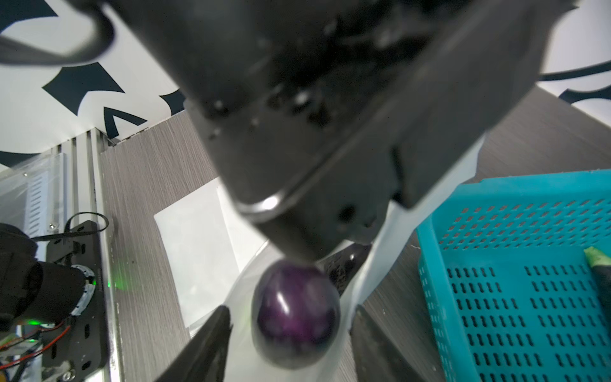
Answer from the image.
(1) Tell me the along-axis distance from the gripper's tips to the teal basket @ x=510, y=287. (in meters) Tell me briefly.
Solution: About 0.105 metres.
(2) Need the left-right offset of the teal basket @ x=510, y=287 wrt the fingertips. (in meters) Answer in a sentence.
Solution: It comes to 0.235 metres right.
